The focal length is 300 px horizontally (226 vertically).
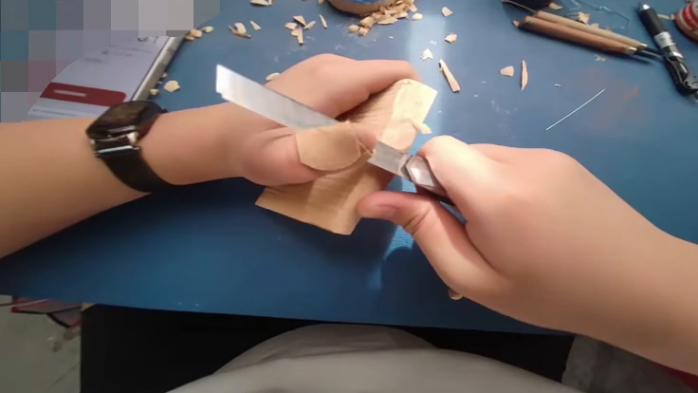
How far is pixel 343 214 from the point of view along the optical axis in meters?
0.121

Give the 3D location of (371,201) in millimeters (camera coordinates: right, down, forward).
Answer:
(9, 2, 119)

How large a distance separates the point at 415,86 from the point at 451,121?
92 millimetres

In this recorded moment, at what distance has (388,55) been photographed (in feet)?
0.697

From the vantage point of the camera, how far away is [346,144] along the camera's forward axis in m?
0.093

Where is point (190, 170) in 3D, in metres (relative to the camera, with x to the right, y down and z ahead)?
(-0.074, -0.018, 0.151)

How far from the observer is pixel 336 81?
0.404 ft

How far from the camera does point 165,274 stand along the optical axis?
20.1cm

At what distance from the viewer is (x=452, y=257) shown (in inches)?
4.57

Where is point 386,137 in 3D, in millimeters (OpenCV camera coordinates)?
(16, -33, 121)

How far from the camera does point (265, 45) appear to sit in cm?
21.5

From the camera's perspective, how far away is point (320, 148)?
0.093 m

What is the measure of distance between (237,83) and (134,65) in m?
0.162

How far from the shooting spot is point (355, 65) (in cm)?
12.5
